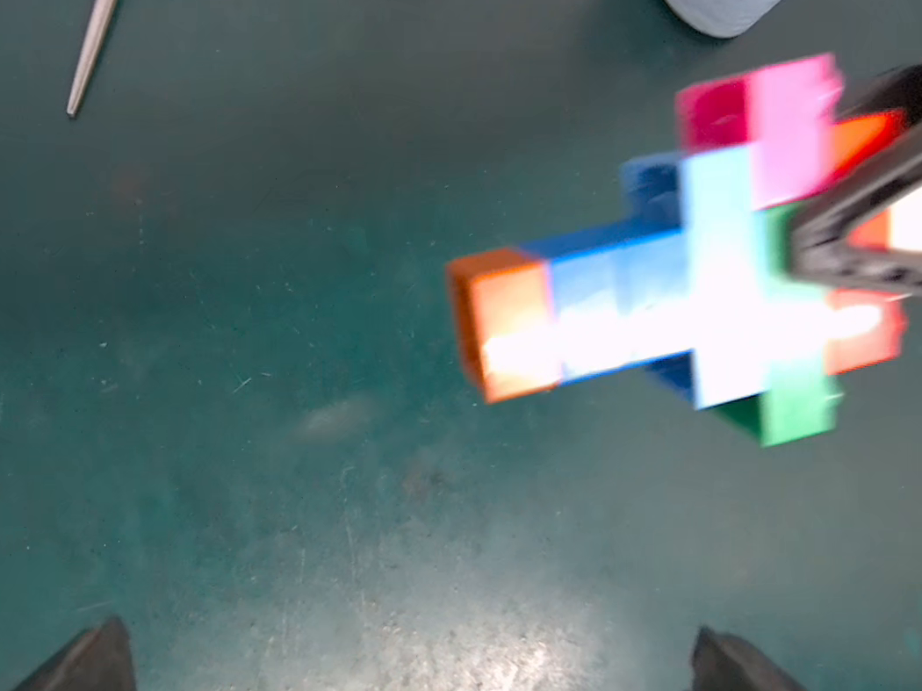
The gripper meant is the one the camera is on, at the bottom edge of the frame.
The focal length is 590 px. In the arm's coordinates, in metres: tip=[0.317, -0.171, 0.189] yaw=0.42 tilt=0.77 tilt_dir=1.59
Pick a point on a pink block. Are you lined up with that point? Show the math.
Pink block: at (792, 90)
Where the gripper would land if it went straight down: (273, 553)
Gap right in the image: about 0.086 m
Gap up in the image: about 0.108 m
Image right, in the arm's axes = (cos(yaw), sin(yaw)) = (cos(0.42), sin(0.42)) = (0.913, 0.408)
Image up, in the arm's axes = (-sin(yaw), cos(yaw)) = (-0.408, 0.913)
Move = gap right * image right + gap up * image up = 0.086 * (0.913, 0.408) + 0.108 * (-0.408, 0.913) = (0.034, 0.134) m
Target = tip + move = (0.317, -0.171) + (0.034, 0.134) = (0.351, -0.037) m
Length of the move = sqrt(0.034^2 + 0.134^2) = 0.138 m
Lined up (within 0.02 m)? 0.138 >= 0.02, so no
